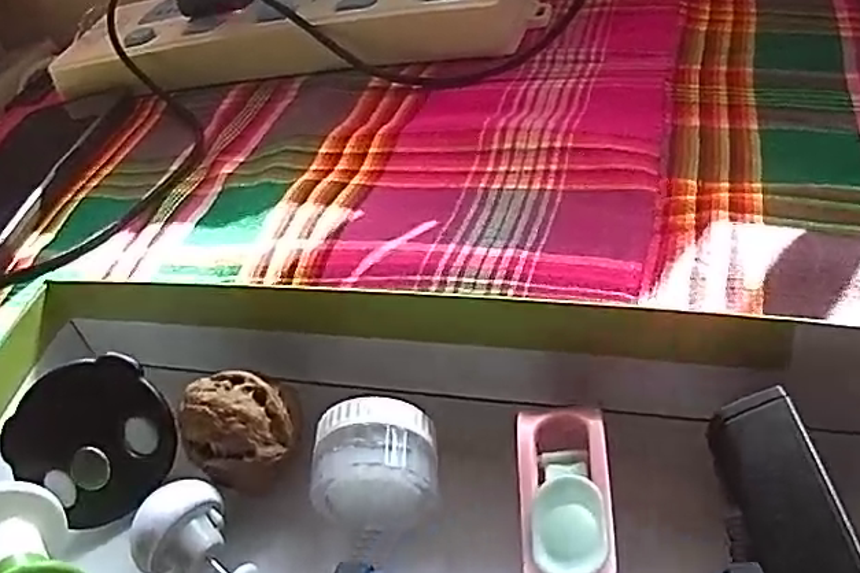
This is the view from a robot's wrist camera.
width (the small white jar at column 376, row 464) ... 1.1 inches
farther from camera (the white knob at column 184, row 532 vs the black bar-shaped gadget at column 801, row 525) ... The white knob
the power strip at column 328, row 11 vs the walnut at column 235, row 425 nearer ... The walnut
nearer to lens (the black disc at column 88, row 443 / the pink case at column 568, row 518) ... The pink case
